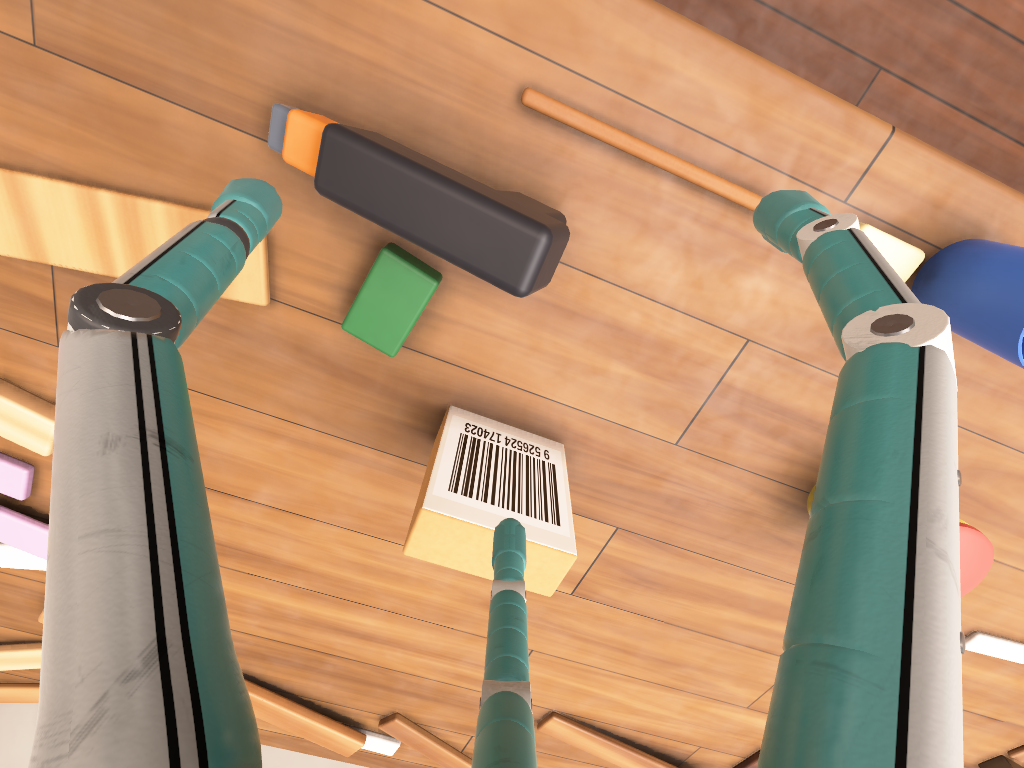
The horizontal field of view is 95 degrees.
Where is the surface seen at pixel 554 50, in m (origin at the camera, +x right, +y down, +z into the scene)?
(0.028, -0.221, 0.311)

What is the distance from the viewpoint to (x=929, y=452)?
58 mm

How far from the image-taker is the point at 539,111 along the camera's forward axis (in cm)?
32.0

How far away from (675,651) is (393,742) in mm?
462

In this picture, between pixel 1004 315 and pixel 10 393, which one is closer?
pixel 1004 315

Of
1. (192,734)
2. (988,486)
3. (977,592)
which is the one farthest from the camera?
(977,592)

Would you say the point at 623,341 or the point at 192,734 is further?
the point at 623,341

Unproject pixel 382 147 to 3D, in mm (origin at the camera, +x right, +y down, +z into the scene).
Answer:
(-76, -140, 277)

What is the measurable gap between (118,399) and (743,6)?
119.5cm

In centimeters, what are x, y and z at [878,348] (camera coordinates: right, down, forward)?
(5.8, -0.6, 7.5)

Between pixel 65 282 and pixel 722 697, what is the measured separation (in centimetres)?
89.6

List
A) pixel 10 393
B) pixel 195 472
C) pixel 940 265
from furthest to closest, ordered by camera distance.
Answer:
pixel 10 393
pixel 940 265
pixel 195 472

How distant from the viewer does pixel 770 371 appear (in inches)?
16.48

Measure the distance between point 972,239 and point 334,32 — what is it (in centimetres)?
48.5

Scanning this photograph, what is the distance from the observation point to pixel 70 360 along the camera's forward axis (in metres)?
0.07

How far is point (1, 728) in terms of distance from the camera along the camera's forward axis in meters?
1.36

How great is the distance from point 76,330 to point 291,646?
2.310 ft

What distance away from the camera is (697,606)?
57.1 cm

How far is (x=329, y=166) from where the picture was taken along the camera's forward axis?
0.29 m

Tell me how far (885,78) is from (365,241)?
1139 millimetres

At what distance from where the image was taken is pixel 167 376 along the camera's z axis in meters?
0.07

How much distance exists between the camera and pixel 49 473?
1.631ft

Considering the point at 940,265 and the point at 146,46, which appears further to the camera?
the point at 940,265
